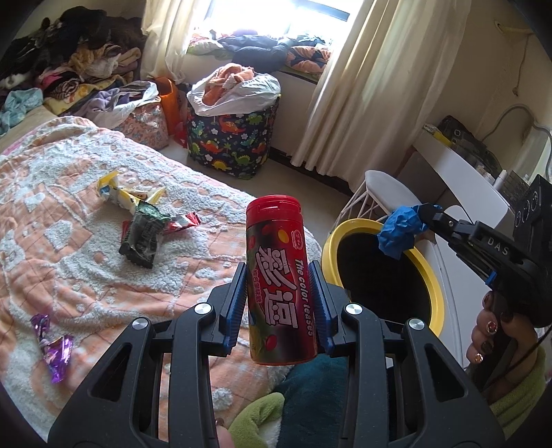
If the picture loses rows of pixels from its top, does the yellow-white wrapper at (121, 191) outlast the red candy canister?
Answer: no
After rotating the image a quarter turn to the left, would the red candy canister sit above or below the yellow-white wrapper at (121, 191)?
Answer: above
If this photo were printed as a transparency, would the yellow-white wrapper at (121, 191) appear on the right or left when viewed face-down?
Answer: right
Scanning this photo from bottom to top, which of the red candy canister or the yellow-white wrapper at (121, 191) do you reach last?
Answer: the yellow-white wrapper
Sorting items by how far they are from the camera, closest first, does the dark green wrapper at (143, 234) come after the red candy canister?
Answer: yes
After spinning the image half a turn, is the red wrapper at (185, 222) on the right-hand side?
Answer: yes
